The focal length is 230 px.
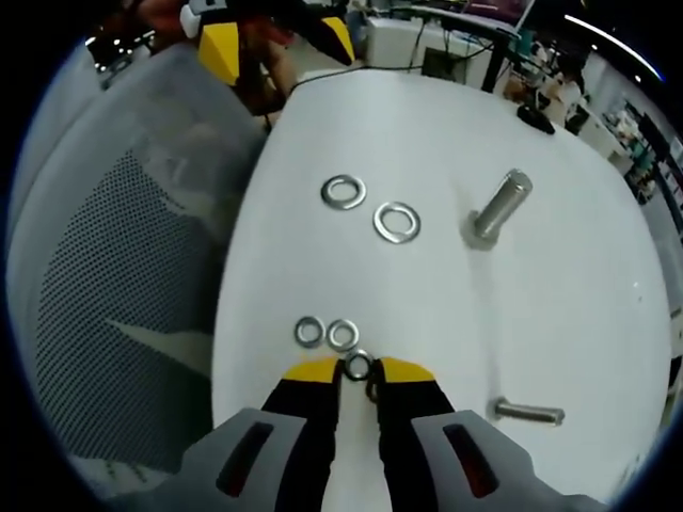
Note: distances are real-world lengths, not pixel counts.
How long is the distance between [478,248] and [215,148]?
250 mm

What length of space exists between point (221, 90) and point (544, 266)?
1.181 feet

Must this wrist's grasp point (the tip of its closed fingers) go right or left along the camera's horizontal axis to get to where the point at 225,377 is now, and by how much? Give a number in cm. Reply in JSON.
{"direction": "left", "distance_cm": 8.3}

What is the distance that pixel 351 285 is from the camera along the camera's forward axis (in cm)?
14.3

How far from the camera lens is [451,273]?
0.15 m

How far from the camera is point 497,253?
6.01 inches

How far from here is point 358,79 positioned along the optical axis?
0.29 metres

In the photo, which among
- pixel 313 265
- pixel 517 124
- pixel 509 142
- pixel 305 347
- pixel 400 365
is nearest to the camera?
pixel 400 365

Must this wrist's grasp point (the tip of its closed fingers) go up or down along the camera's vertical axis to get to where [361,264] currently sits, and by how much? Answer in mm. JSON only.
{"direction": "up", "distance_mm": 60}

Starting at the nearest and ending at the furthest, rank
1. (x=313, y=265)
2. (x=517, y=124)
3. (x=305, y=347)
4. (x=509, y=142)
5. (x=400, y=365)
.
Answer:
1. (x=400, y=365)
2. (x=305, y=347)
3. (x=313, y=265)
4. (x=509, y=142)
5. (x=517, y=124)

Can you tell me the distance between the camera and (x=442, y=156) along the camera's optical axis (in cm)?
20.0

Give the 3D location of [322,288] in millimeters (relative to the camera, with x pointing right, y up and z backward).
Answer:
(-17, -17, -142)

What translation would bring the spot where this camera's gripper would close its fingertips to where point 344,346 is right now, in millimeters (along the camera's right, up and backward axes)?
(-7, 12, -1)

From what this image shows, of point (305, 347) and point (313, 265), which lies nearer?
point (305, 347)

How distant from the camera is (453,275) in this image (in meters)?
0.14

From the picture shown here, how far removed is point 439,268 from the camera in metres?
0.15

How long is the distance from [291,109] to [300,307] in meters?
0.26

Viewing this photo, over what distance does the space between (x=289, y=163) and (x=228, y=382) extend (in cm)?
18.7

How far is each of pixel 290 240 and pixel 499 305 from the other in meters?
0.16

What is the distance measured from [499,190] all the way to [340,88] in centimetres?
29.5

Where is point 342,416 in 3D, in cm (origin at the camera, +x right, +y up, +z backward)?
(-0.4, -8.9, -10.8)

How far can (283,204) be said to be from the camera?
172mm

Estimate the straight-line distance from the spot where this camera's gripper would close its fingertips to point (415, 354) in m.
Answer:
0.04

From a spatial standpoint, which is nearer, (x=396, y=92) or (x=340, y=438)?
(x=340, y=438)

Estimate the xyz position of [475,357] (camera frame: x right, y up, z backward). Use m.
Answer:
(0.081, -0.062, -0.120)

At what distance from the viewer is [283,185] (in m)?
0.18
